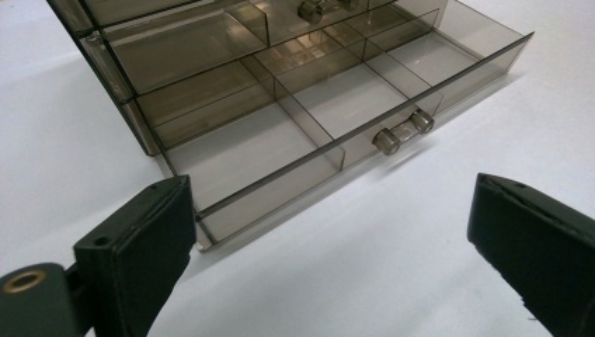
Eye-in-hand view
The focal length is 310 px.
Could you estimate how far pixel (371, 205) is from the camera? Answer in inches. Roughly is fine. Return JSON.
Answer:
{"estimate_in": 6}
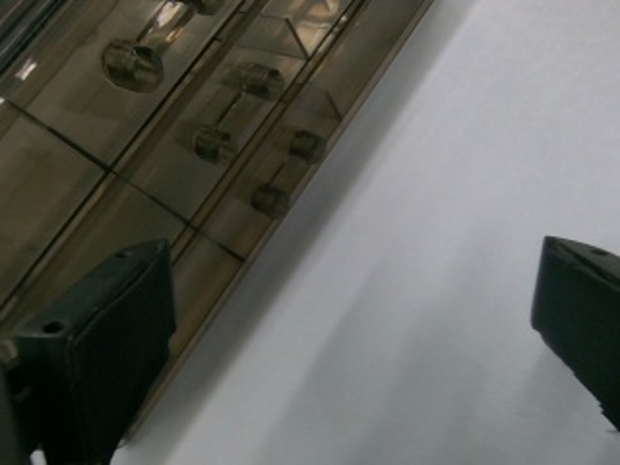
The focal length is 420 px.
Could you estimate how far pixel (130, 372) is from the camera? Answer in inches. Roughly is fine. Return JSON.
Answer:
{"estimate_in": 3}
